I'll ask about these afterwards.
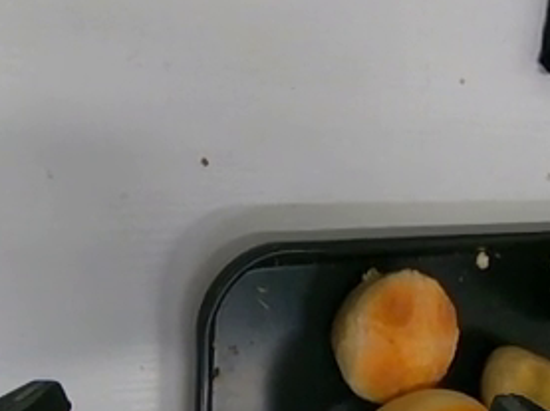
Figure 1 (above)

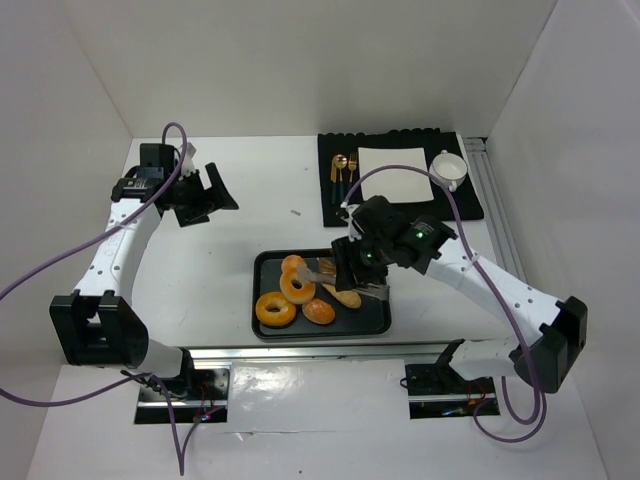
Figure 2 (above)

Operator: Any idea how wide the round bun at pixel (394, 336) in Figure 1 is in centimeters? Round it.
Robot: 6 centimetres
